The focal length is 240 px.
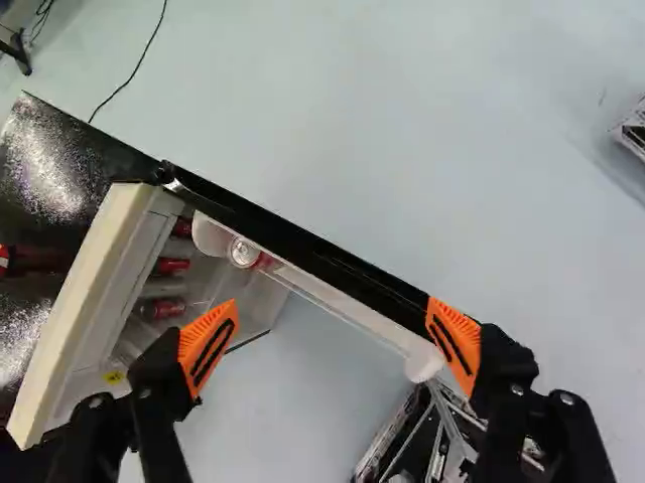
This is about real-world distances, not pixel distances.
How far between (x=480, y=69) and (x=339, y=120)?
0.65 m

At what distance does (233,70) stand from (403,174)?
1118mm

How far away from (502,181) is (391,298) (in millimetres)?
1008

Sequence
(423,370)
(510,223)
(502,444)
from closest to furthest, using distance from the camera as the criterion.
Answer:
(502,444)
(423,370)
(510,223)

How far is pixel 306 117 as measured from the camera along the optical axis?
118.3cm

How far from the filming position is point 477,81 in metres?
1.03

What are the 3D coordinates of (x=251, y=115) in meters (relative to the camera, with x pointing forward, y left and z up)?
(1.256, 0.422, 0.720)

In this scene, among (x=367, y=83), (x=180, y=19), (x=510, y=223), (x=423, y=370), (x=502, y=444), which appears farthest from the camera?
(x=180, y=19)

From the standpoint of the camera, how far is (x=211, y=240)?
14.43 inches

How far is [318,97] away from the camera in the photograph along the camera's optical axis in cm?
118.2

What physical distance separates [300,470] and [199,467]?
0.50 m

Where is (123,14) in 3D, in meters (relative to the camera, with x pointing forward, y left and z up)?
(1.556, 1.434, 1.639)

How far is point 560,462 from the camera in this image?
8.5 centimetres

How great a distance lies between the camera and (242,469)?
1048mm

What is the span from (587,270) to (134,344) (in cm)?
147.2

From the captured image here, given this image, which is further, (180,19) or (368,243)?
(180,19)

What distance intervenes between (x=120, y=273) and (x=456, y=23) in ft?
5.20

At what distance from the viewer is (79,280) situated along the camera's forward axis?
0.32m

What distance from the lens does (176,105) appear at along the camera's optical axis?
1374mm

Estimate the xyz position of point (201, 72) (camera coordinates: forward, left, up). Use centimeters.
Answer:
(136.4, 75.4, 103.4)

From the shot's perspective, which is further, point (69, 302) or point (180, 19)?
point (180, 19)

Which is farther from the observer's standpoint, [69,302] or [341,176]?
[341,176]

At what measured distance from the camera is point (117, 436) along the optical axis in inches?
4.07
